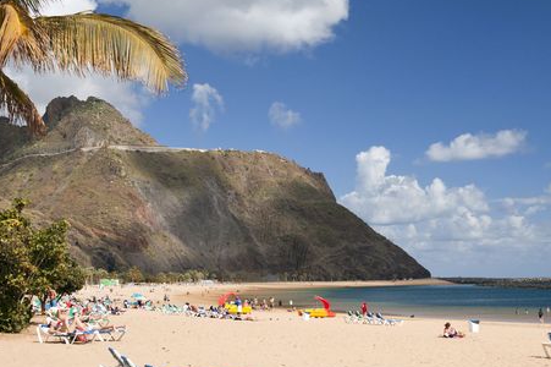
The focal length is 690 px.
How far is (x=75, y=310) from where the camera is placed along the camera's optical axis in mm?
33220

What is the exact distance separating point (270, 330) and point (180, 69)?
19118 millimetres

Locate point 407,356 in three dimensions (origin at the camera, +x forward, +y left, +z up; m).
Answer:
(17.30, -3.30, -4.27)

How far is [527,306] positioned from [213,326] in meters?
49.9

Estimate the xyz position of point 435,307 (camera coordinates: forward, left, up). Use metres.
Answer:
(63.01, -14.64, -11.21)

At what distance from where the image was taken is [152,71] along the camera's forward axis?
7848 mm

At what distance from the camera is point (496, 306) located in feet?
227

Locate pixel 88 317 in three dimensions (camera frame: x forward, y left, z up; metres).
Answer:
(26.47, 6.99, -4.97)

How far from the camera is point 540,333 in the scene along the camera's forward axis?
2735 centimetres

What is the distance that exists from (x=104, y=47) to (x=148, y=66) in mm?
564

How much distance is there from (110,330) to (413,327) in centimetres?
1462

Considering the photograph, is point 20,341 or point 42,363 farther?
point 20,341

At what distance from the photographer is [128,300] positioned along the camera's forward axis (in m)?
49.7

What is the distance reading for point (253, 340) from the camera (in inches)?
835

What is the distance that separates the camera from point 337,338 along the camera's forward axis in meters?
22.7

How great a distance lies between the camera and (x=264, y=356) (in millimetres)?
16624

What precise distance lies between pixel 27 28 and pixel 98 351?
1144 cm

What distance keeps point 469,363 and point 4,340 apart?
39.7 ft

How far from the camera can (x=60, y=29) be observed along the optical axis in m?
7.95
